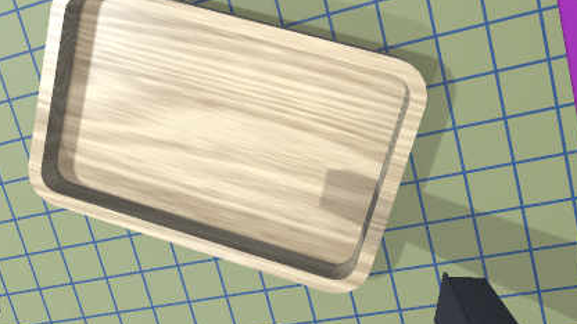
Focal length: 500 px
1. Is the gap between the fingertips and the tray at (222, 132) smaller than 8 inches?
Yes.
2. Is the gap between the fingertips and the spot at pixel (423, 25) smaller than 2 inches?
No.
